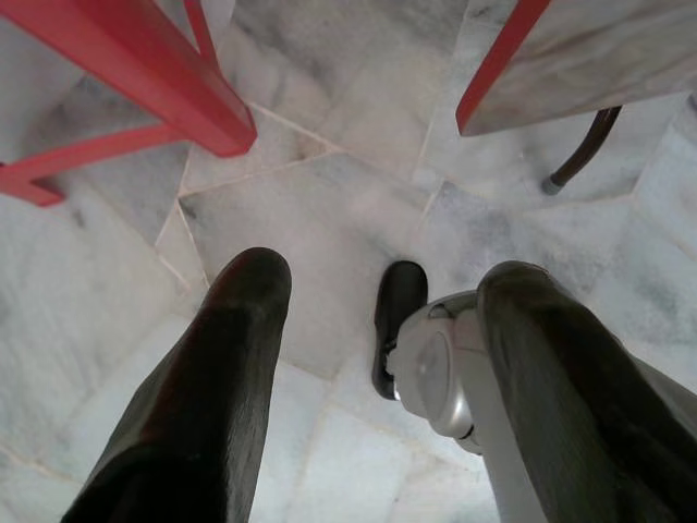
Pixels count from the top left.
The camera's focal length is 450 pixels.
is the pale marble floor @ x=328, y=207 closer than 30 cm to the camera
No.
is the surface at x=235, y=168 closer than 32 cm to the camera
No.
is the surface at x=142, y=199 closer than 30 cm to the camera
No.
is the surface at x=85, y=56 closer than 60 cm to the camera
Yes.
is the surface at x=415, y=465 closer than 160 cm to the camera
Yes.
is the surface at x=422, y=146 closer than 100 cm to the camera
Yes.
